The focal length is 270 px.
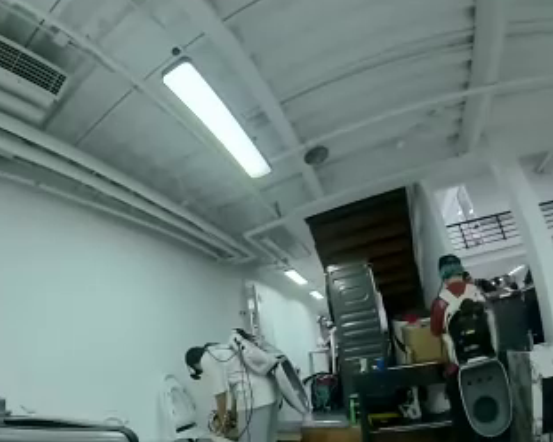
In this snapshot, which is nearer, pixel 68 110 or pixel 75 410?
pixel 75 410

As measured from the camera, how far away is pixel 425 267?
147.24 inches

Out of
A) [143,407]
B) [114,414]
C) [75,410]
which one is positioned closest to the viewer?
[75,410]

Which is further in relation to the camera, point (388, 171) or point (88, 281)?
point (388, 171)

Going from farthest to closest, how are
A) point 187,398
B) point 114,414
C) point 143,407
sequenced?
point 187,398 > point 143,407 > point 114,414

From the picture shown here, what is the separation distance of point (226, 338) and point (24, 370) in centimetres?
259.6

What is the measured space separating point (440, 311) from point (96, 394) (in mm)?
2517

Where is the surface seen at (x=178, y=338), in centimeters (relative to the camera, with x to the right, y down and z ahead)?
(-97.2, 117.7, 241.2)

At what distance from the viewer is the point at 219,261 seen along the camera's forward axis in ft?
12.741

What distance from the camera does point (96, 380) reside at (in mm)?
1359

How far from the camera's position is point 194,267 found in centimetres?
325.2

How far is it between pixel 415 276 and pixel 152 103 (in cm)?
418.2

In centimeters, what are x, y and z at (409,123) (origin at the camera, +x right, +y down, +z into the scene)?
(127.6, -96.1, 265.8)

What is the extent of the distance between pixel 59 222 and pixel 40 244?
28.1cm

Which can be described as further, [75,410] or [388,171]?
[388,171]

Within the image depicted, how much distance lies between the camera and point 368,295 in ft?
9.473

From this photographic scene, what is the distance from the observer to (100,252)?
1.943 m

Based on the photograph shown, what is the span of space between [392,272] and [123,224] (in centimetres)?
374.9

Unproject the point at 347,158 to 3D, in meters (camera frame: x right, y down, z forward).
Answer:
(0.747, -0.659, 2.997)

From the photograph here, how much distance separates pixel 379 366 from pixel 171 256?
2435mm

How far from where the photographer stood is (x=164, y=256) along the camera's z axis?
276.2 centimetres

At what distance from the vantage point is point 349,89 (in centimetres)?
221.8

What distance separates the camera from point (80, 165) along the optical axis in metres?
1.697
